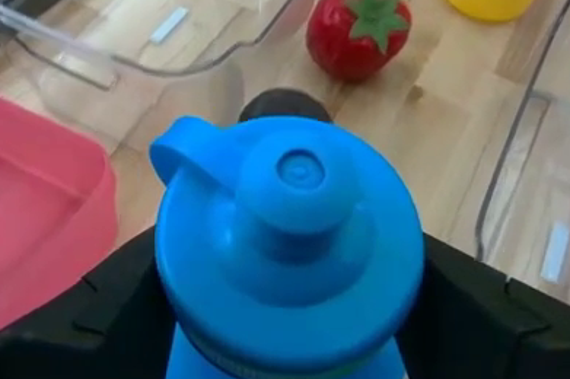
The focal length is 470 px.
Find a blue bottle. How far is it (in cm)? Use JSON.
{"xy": [289, 244], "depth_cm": 6.8}
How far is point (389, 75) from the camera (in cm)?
34.3
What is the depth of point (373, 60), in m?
0.304
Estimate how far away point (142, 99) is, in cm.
23.2
